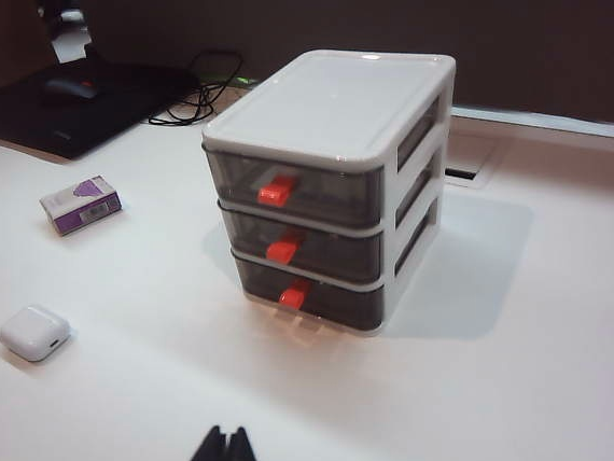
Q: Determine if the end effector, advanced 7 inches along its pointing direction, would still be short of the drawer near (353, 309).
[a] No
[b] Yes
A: b
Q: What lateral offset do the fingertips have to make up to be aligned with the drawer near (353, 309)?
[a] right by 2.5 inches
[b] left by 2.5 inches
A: a
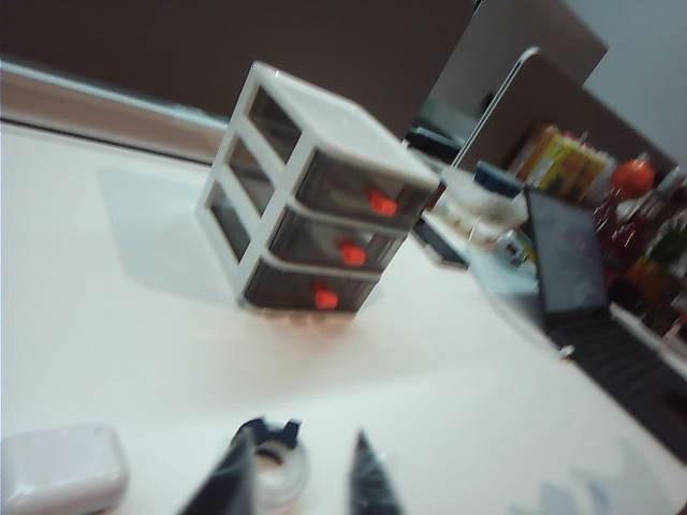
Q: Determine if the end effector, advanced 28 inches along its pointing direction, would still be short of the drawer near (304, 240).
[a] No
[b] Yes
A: a
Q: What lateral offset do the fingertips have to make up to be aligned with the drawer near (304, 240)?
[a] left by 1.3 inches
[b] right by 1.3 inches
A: a
